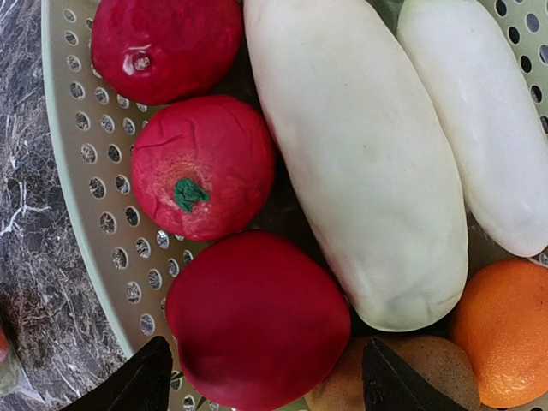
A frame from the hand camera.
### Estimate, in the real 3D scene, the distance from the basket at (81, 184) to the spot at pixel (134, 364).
approximately 68 mm

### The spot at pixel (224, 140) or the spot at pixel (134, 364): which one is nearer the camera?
the spot at pixel (134, 364)

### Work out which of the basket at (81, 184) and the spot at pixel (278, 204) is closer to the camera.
the basket at (81, 184)

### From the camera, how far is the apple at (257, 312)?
approximately 92 mm

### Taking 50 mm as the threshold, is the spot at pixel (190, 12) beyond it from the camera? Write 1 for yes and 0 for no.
1

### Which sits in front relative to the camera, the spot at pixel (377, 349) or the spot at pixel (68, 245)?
the spot at pixel (377, 349)

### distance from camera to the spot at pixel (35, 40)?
approximately 189 mm

